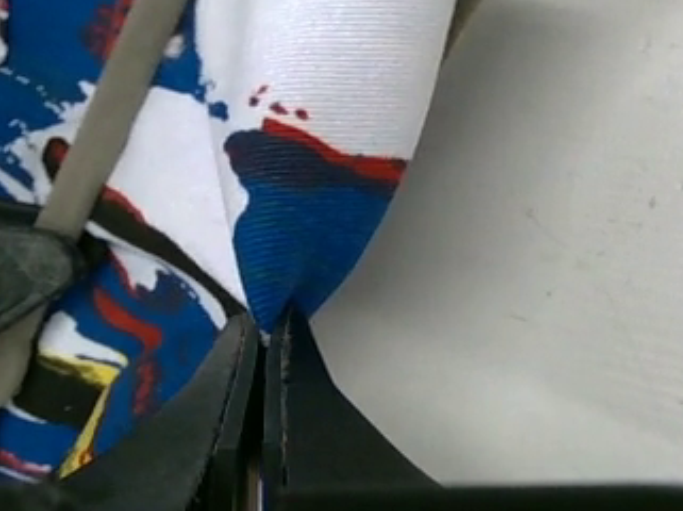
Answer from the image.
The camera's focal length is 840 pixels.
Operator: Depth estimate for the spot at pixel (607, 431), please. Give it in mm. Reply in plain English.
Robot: Looking through the camera, the spot at pixel (607, 431) is about 212mm away.
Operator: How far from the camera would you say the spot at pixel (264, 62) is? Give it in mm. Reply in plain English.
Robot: The camera is separated from the spot at pixel (264, 62) by 140mm.
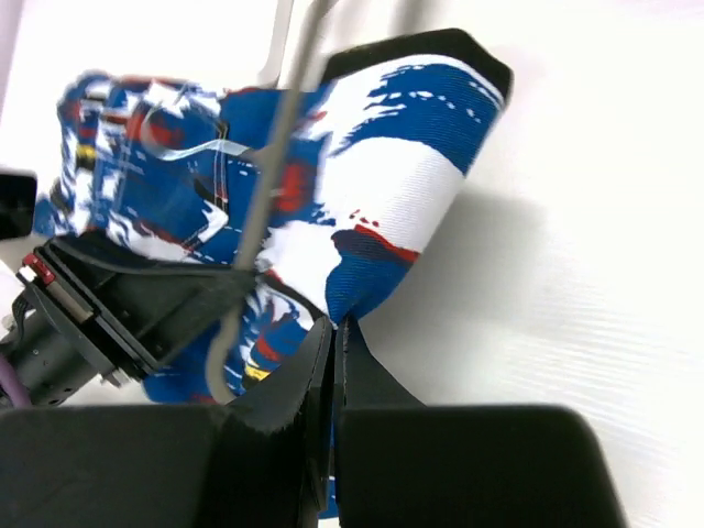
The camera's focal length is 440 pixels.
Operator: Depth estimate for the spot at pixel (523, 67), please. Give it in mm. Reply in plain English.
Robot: Looking through the camera, the spot at pixel (523, 67) is about 261mm away.
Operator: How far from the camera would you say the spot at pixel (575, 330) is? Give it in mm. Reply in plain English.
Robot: The camera is separated from the spot at pixel (575, 330) by 230mm.
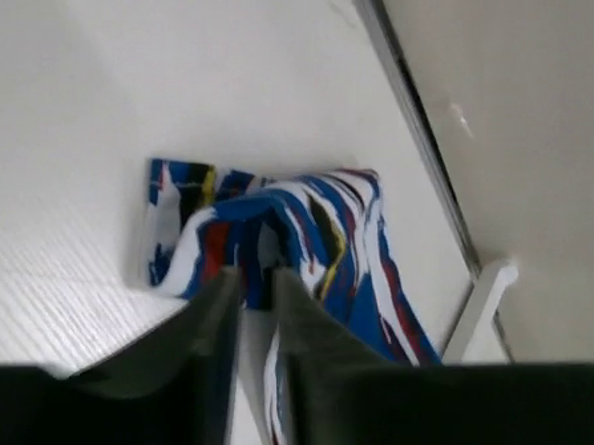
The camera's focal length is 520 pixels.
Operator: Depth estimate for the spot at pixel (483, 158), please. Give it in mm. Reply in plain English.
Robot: Looking through the camera, the spot at pixel (483, 158) is about 547mm away.
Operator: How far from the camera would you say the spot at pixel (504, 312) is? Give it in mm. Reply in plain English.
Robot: The camera is separated from the spot at pixel (504, 312) by 663mm.
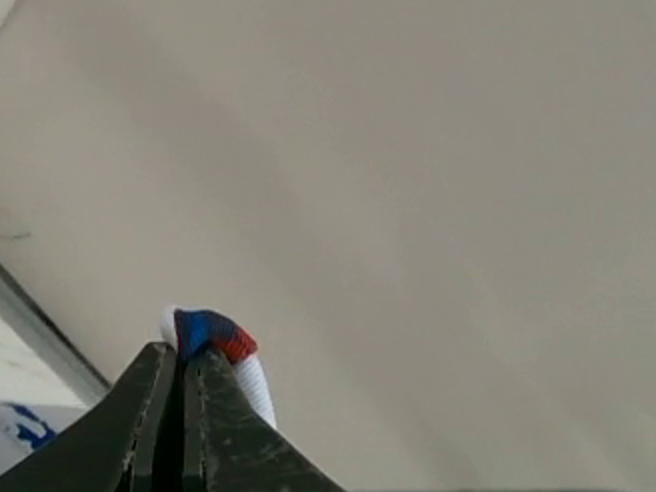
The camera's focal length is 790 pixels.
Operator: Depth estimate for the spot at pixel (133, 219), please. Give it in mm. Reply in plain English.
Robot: Looking through the camera, the spot at pixel (133, 219) is about 685mm away.
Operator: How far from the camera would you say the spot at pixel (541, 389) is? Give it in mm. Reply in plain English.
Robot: The camera is separated from the spot at pixel (541, 389) by 665mm.
